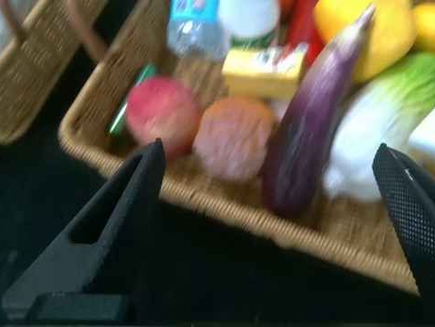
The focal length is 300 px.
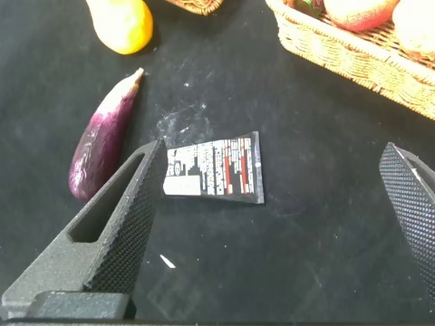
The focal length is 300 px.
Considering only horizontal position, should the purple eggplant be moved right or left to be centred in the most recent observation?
right
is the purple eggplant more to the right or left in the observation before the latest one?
right
